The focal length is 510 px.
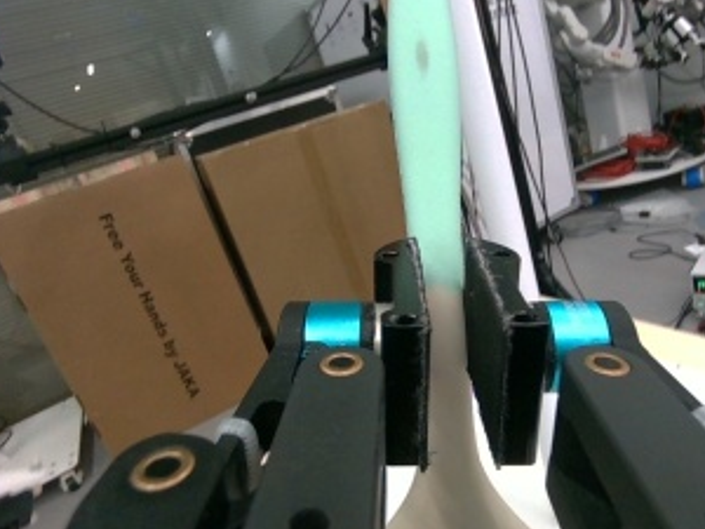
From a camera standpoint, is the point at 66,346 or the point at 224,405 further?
the point at 224,405

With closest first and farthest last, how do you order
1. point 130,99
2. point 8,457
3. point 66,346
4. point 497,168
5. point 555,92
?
point 497,168 → point 66,346 → point 8,457 → point 555,92 → point 130,99

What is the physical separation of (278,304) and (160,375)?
471 millimetres

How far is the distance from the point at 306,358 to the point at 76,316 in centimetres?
185.0

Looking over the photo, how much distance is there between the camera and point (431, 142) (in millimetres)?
112

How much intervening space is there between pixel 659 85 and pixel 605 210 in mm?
1111

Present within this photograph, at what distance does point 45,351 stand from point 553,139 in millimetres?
2571

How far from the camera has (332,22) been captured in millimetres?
2490

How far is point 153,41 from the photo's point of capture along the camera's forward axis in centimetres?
254.9

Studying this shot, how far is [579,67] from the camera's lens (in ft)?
8.494

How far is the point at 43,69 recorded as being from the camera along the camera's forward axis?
2389 mm

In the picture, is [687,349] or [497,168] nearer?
[497,168]

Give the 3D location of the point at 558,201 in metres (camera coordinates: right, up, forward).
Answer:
(1.032, 0.318, 2.485)

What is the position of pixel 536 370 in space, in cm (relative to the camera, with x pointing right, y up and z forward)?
(2.8, -1.6, 7.5)

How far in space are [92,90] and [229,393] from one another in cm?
159.5

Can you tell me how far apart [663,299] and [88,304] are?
1.912m

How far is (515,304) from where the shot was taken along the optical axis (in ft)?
0.264

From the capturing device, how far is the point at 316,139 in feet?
6.307

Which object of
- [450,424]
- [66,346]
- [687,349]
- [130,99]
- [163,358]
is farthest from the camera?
[130,99]

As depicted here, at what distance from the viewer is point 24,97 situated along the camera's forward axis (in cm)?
237.8

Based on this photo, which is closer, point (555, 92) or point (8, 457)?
point (8, 457)

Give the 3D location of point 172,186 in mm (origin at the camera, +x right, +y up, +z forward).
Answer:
(-595, 259, 1750)

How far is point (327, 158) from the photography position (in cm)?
194.2
